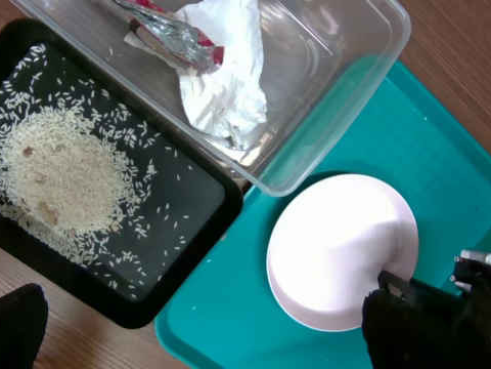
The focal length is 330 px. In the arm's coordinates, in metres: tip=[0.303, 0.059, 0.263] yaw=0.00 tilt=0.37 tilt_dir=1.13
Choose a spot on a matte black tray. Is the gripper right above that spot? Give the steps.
Matte black tray: at (190, 195)
Where the gripper would land: (165, 185)
Gap right in the picture ~ 0.027 m
Gap up in the picture ~ -0.011 m
Picture right, in the arm's axes = (cos(yaw), sin(yaw)) = (cos(0.00), sin(0.00)) = (1.000, 0.000)
Picture up, in the arm's axes = (-sin(yaw), cos(yaw)) = (0.000, 1.000)
Move = gap right * picture right + gap up * picture up = 0.027 * (1.000, 0.000) + (-0.011) * (0.000, 1.000) = (0.027, -0.011) m
New position = tip + move = (0.303, 0.059) + (0.027, -0.011) = (0.330, 0.048) m
Distance to move = sqrt(0.027**2 + (-0.011)**2) = 0.029 m
Lined up (within 0.02 m)? 0.029 >= 0.02, so no
